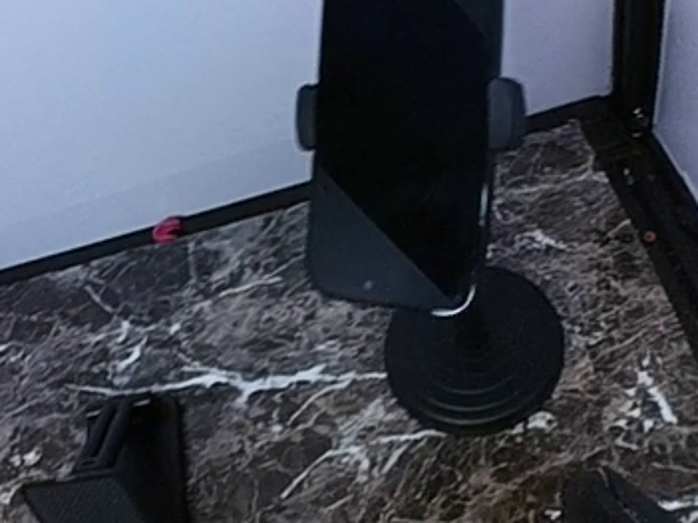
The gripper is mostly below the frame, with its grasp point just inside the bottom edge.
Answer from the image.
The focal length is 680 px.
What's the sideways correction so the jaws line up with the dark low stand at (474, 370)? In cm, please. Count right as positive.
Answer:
+11.4
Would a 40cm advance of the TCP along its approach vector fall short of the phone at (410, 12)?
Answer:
nope
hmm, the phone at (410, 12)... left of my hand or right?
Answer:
right
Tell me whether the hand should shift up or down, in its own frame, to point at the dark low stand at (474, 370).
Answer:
down
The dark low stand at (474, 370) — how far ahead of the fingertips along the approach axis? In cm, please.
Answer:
22.7
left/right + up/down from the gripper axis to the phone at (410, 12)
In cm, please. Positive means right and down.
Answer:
+4.7, -3.7
